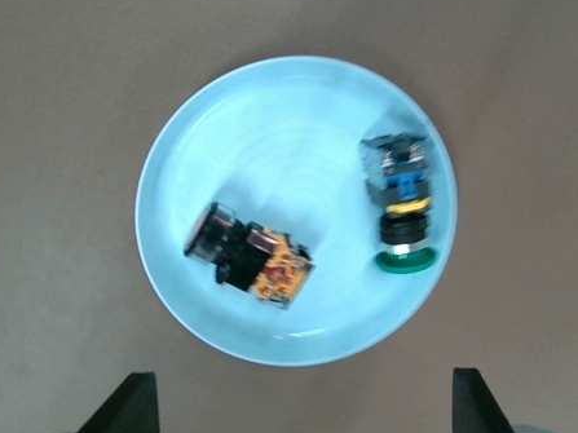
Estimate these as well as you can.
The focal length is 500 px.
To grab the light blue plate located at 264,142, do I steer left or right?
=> left
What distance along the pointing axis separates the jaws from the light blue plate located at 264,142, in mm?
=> 135
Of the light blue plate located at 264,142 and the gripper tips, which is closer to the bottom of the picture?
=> the gripper tips
